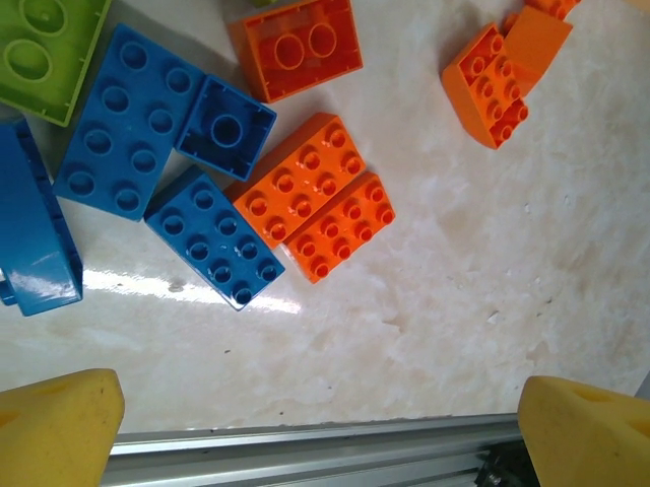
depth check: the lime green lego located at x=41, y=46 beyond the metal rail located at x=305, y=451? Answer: nope
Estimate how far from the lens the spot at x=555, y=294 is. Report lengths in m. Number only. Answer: 0.379
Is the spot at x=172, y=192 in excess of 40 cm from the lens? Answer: nope
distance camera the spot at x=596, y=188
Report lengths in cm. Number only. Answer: 34.7
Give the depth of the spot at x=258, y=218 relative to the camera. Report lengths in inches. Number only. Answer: 7.2
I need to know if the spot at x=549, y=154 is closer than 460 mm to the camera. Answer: yep
